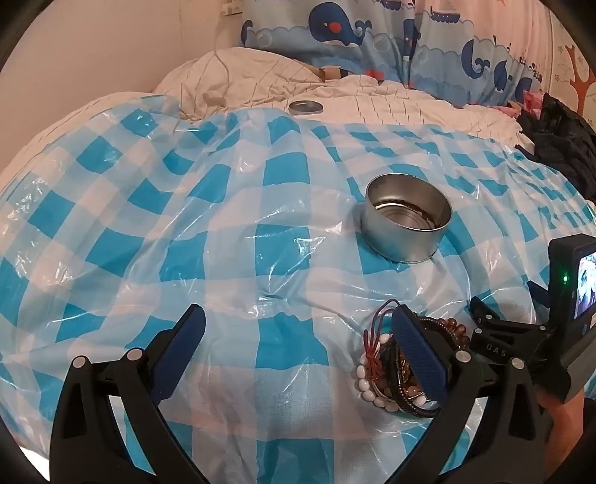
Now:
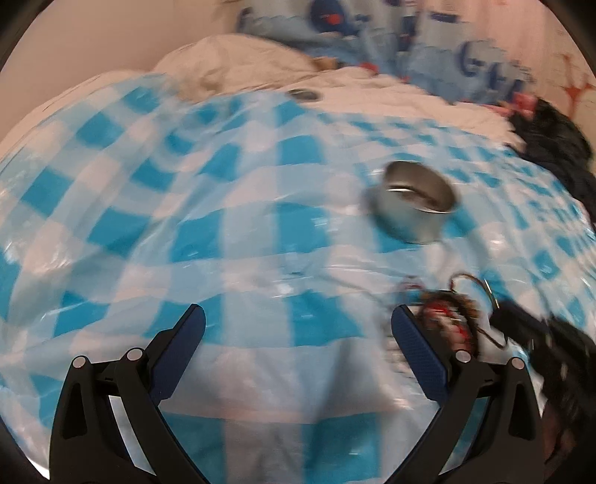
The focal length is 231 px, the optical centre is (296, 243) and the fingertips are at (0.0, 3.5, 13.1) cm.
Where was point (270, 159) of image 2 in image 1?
[257, 178]
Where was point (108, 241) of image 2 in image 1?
[104, 261]
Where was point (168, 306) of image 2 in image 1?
[156, 321]
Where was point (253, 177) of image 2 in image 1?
[239, 198]
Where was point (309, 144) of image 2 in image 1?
[297, 161]
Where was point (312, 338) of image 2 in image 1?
[276, 361]
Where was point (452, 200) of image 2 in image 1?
[448, 214]
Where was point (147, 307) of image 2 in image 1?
[137, 322]
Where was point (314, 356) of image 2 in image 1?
[274, 379]
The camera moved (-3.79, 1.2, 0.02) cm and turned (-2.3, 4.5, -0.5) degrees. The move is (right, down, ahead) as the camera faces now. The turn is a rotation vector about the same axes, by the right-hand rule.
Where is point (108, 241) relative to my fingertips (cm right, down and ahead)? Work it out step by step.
Same point in image 1: (104, 261)
Lens distortion: too large to triangulate
Depth ≈ 16.3 cm
Right of the camera ≈ -17.7 cm
Down from the camera ≈ -0.2 cm
Offset = (right, down, depth) - fingertips = (-17.7, -0.2, 16.3) - (0.0, 3.5, 13.1) = (-17.7, -3.7, 3.2) cm
Between the fingers? no
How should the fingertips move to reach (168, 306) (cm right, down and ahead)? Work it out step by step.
Same point in image 1: (156, 321)
Lens distortion: too large to triangulate
Depth ≈ 16.0 cm
Right of the camera ≈ -10.2 cm
Down from the camera ≈ 5.1 cm
Offset = (right, down, depth) - fingertips = (-10.2, 5.1, 16.0) - (0.0, 3.5, 13.1) = (-10.2, 1.6, 2.9) cm
Between the fingers? no
